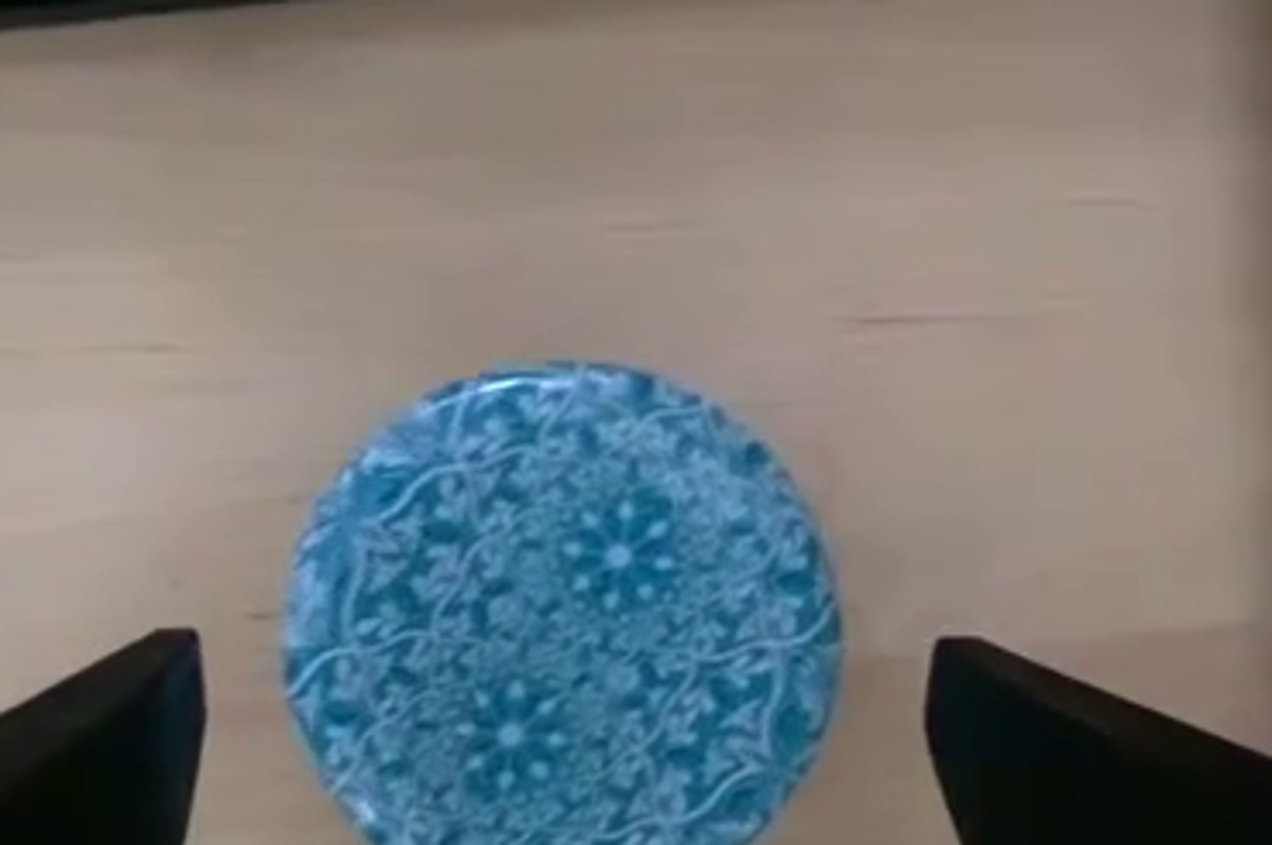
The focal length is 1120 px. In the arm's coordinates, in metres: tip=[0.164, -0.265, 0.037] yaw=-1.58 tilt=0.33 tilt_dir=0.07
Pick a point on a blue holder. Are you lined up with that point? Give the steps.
Blue holder: pixel (565, 637)
Where the gripper would land: (576, 669)
Gap right in the image ≈ -0.001 m
Gap up in the image ≈ 0.003 m
Image right, in the arm's axes = (cos(yaw), sin(yaw)) = (cos(-1.58), sin(-1.58)) = (-0.009, -1.000)
Image up, in the arm's axes = (-sin(yaw), cos(yaw)) = (1.000, -0.009)
Move = gap right × image right + gap up × image up = -0.001 × (-0.009, -1.000) + 0.003 × (1.000, -0.009) = (0.003, 0.001) m
New position = tip + move = (0.164, -0.265) + (0.003, 0.001) = (0.167, -0.264) m
Distance to move = √(0.003² + 0.001²) = 0.003 m
Lined up (within 0.02 m)? 0.003 < 0.02, so yes
